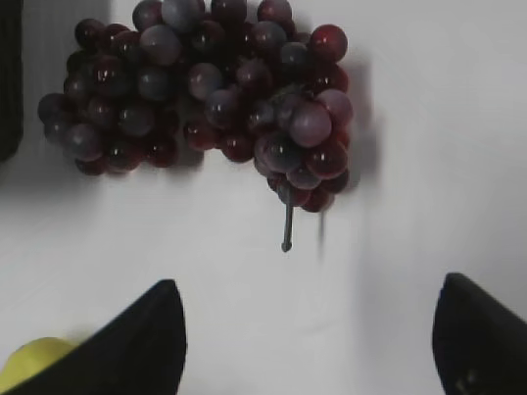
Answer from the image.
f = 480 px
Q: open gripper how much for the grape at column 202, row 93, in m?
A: 0.017 m
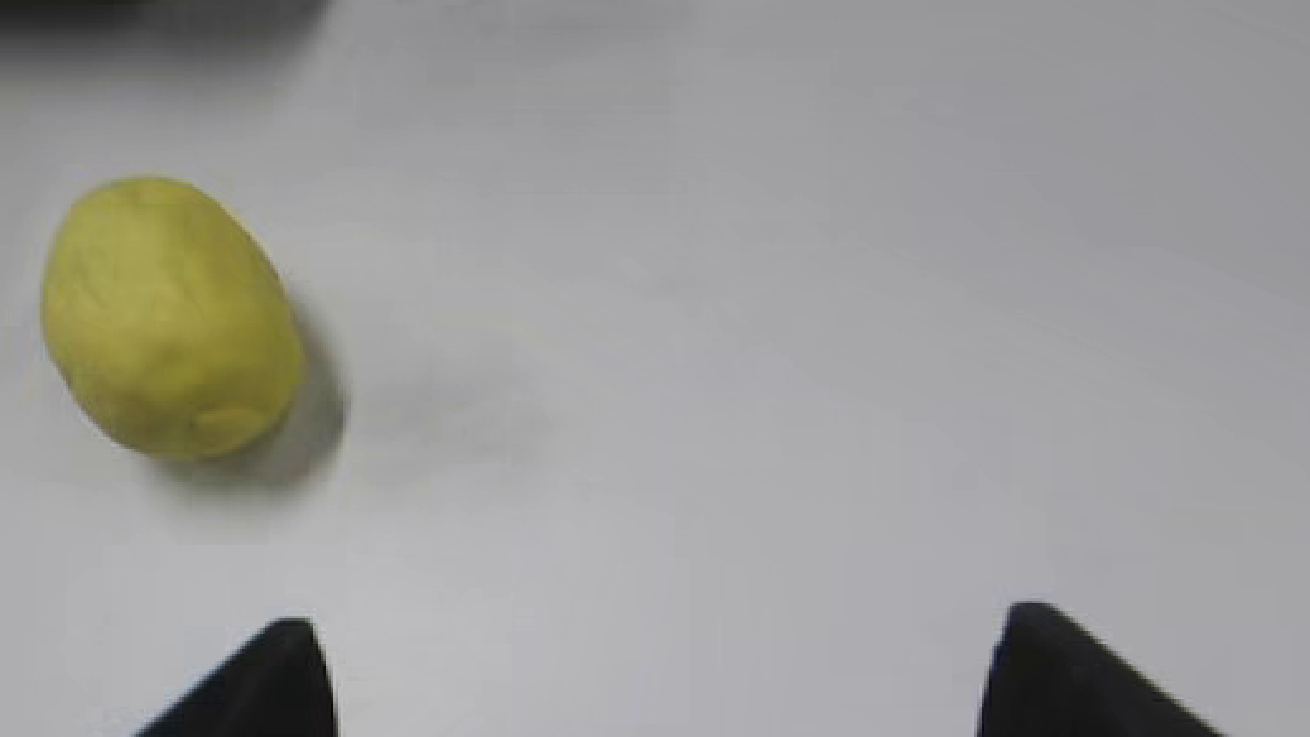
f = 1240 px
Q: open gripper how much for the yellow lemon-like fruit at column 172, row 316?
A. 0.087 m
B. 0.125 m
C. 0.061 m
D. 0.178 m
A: C. 0.061 m
